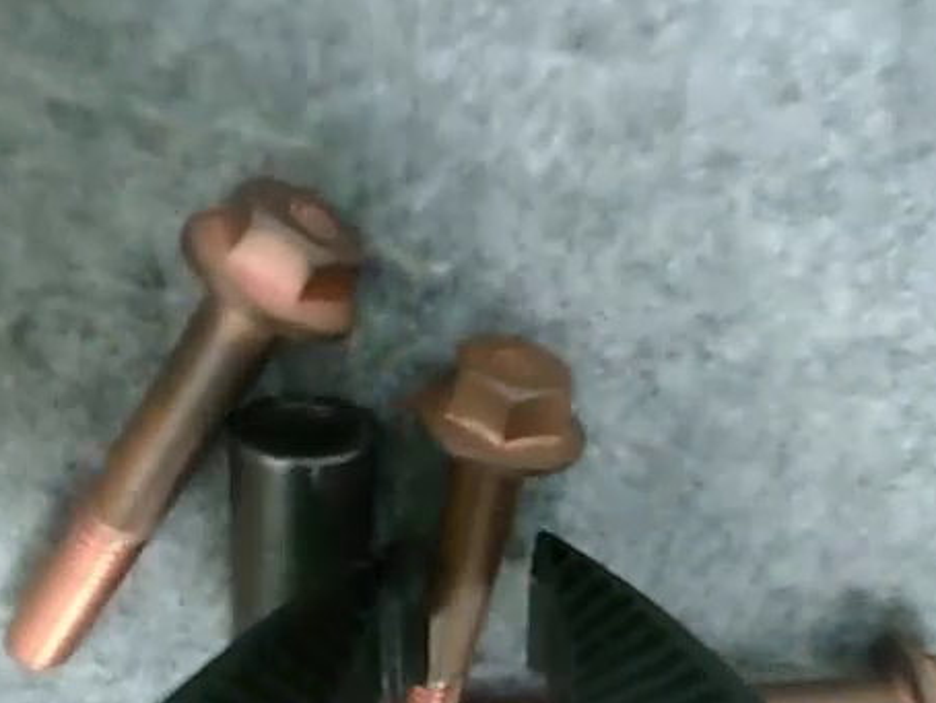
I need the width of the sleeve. 0.017 m.
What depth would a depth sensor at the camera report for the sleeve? 0.107 m.
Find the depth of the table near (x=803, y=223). 0.112 m.
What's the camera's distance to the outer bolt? 0.111 m.
